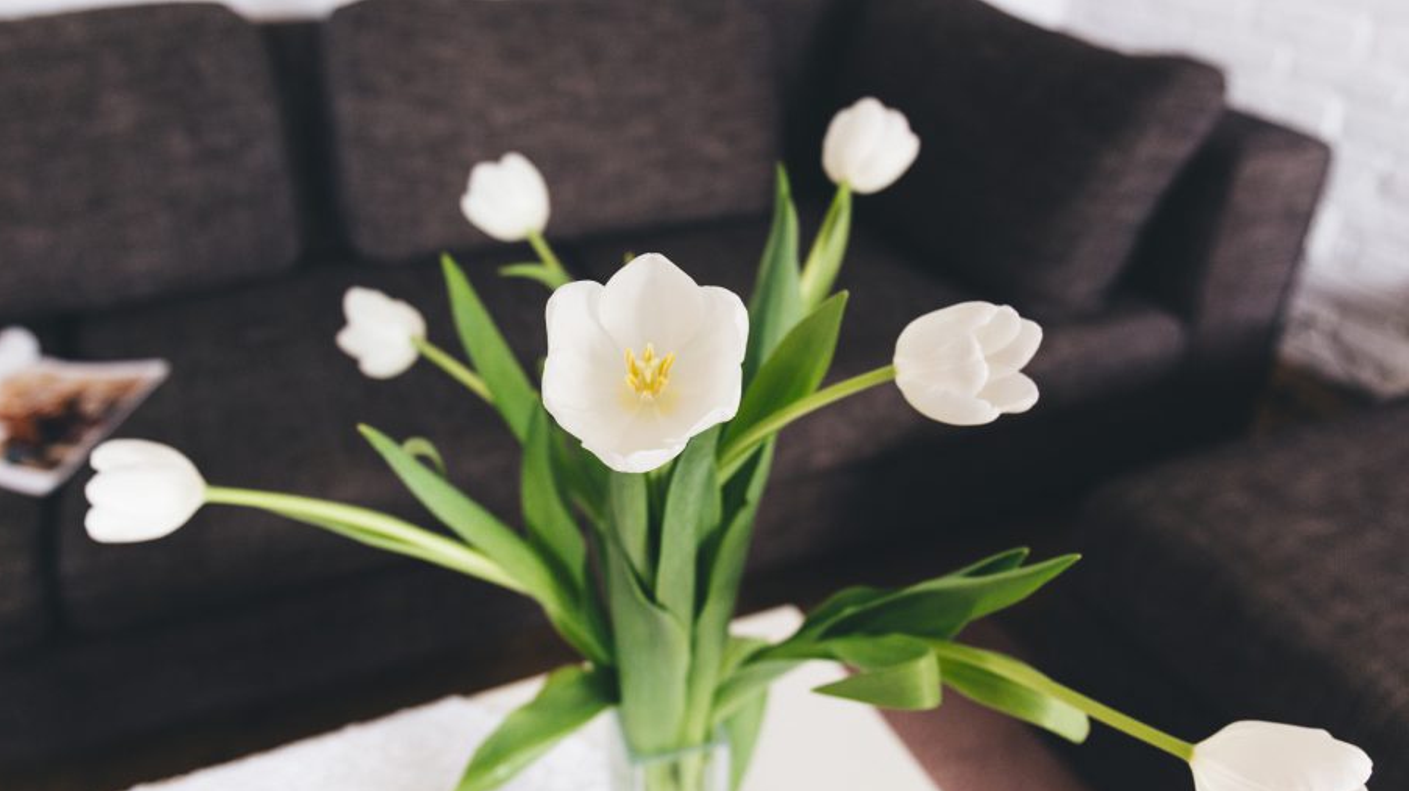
Compute the norm of the vector from the brown cushion @ (551, 105) to the magazine on sofa @ (3, 414).
Answer: About 3 ft
Estimate the distance between the camera and the magazine on sofa.
Answer: About 7 ft
Compute the depth of the brown cushion @ (551, 105) in camera coordinates.
Answer: About 8 ft
